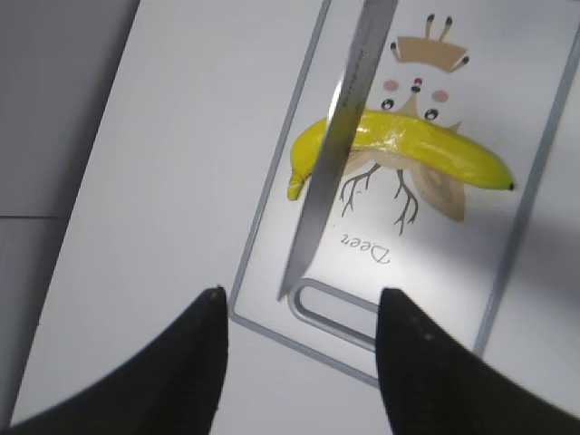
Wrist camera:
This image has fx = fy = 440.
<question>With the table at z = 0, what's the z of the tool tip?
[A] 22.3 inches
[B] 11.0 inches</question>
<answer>B</answer>
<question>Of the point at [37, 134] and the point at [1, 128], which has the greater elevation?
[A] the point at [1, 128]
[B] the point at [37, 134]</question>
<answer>A</answer>
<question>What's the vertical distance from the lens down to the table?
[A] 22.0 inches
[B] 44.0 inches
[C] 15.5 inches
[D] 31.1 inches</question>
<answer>C</answer>
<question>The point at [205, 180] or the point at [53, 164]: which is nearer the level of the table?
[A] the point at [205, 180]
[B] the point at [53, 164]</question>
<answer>A</answer>
